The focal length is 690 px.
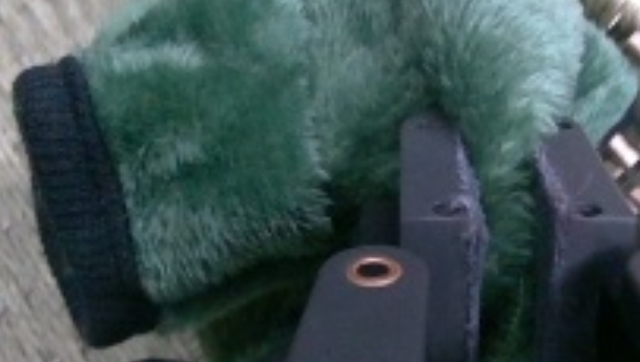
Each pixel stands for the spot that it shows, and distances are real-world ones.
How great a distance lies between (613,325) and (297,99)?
0.066 m

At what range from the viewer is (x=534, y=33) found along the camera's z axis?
10.4cm

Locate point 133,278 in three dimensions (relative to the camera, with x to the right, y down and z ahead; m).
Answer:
(-0.029, 0.015, 0.117)

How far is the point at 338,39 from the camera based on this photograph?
12.5cm

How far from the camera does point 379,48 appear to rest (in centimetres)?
12.2

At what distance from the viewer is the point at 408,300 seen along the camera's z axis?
0.068 meters

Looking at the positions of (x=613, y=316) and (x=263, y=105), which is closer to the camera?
(x=613, y=316)

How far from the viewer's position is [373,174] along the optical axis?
4.57 inches

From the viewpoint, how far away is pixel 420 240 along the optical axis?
0.265 feet

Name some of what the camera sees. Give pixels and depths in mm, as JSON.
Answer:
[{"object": "dark ribbed cuff", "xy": [80, 199], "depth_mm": 115}]

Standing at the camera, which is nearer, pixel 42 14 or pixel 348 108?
pixel 348 108

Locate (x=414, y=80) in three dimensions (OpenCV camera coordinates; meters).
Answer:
(0.016, -0.017, 0.116)

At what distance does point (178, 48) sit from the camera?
0.125 metres

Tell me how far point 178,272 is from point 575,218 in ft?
0.216

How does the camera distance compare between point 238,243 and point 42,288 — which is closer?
point 238,243

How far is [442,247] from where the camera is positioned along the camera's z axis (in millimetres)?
80

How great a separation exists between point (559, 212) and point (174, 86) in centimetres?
7.1

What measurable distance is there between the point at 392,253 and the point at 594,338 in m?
0.027
